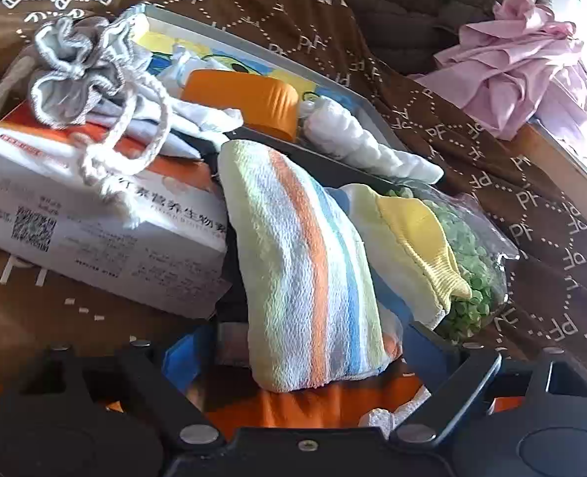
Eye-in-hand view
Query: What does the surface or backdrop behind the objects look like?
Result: The objects are in front of and on dark brown fabric printed with small pale letters.
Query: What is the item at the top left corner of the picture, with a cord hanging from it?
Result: A grey drawstring pouch
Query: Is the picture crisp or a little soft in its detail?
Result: A little soft
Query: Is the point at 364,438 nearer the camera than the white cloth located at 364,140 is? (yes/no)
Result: Yes
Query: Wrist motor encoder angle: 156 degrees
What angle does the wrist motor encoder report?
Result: 156 degrees
